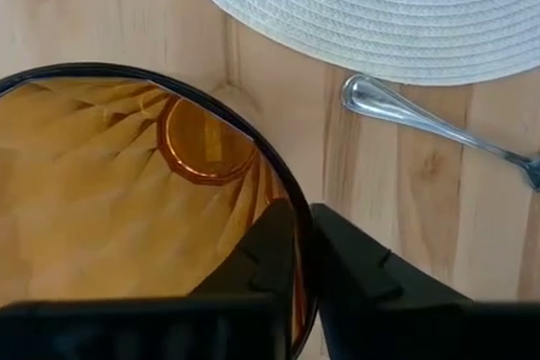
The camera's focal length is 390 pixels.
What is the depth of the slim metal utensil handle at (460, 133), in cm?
24.2
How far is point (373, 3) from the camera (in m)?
0.22
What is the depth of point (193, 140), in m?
0.23
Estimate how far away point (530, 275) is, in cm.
25.7
